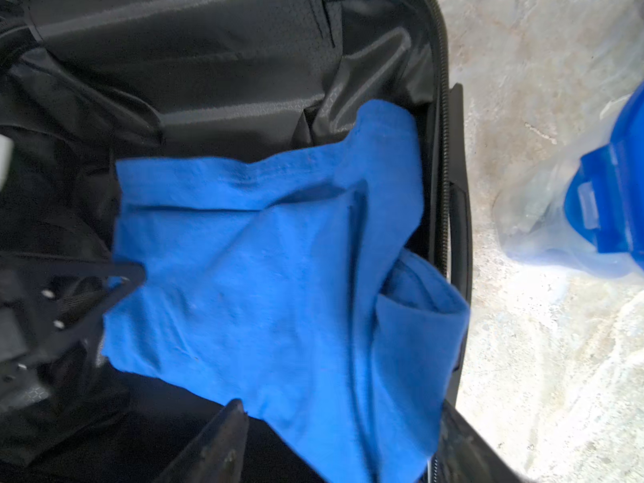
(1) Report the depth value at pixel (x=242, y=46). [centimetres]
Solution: 19.9cm
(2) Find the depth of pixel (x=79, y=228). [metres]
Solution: 0.295m
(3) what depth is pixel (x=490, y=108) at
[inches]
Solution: 8.9in
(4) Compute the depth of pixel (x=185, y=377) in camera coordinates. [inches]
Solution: 8.8in
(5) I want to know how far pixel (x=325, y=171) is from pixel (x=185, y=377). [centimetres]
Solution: 19.2cm
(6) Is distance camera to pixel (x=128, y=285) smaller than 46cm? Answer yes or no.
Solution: yes
